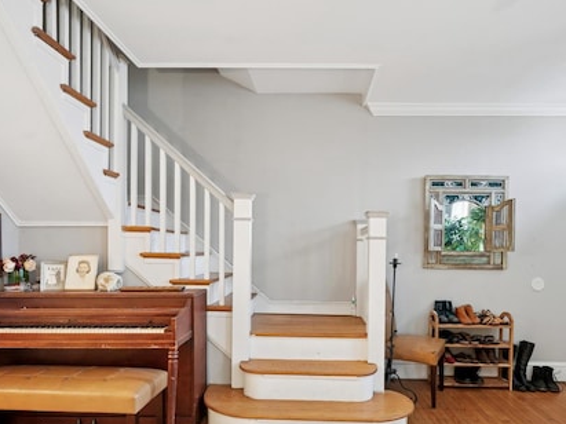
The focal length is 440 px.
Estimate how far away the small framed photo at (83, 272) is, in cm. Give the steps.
Endpoints: (82, 254), (82, 290)
True size ≈ 25.5 cm
Size in pixels = 290 - 254 = 36 px
Depth = focal length * true size / size in pixels = 440 * 25.5 / 36 = 311.7 cm
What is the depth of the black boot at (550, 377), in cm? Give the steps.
Endpoints: (545, 365), (554, 393)
True size ≈ 26.4 cm
Size in pixels = sqrt((554 - 545)^2 + (393 - 365)^2) = 29 px
Depth = focal length * true size / size in pixels = 440 * 26.4 / 29 = 400.6 cm
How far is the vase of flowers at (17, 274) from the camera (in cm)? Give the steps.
Endpoints: (20, 253), (20, 290)
True size ≈ 25.6 cm
Size in pixels = 290 - 253 = 37 px
Depth = focal length * true size / size in pixels = 440 * 25.6 / 37 = 304.4 cm
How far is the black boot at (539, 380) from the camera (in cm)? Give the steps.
Endpoints: (537, 365), (541, 391)
True size ≈ 24.6 cm
Size in pixels = sqrt((541 - 537)^2 + (391 - 365)^2) = 26 px
Depth = focal length * true size / size in pixels = 440 * 24.6 / 26 = 416.3 cm
